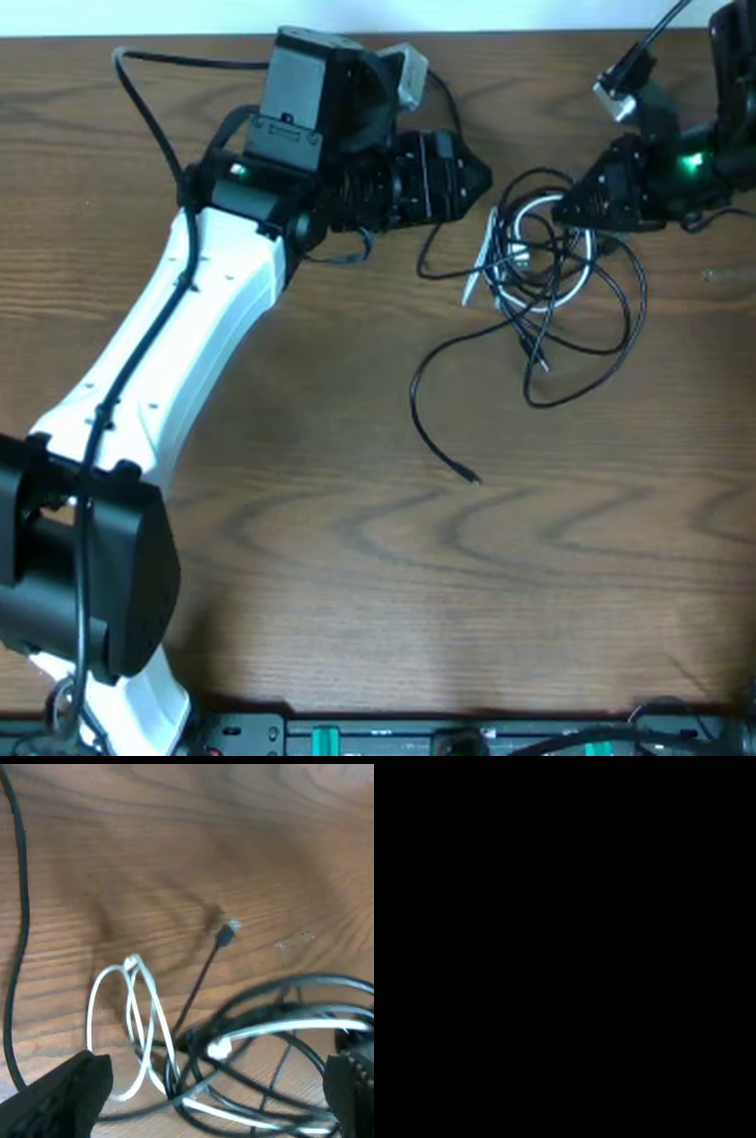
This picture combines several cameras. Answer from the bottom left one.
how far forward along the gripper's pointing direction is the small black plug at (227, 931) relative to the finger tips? Approx. 267 mm
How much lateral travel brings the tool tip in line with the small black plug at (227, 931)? Right by 8 mm
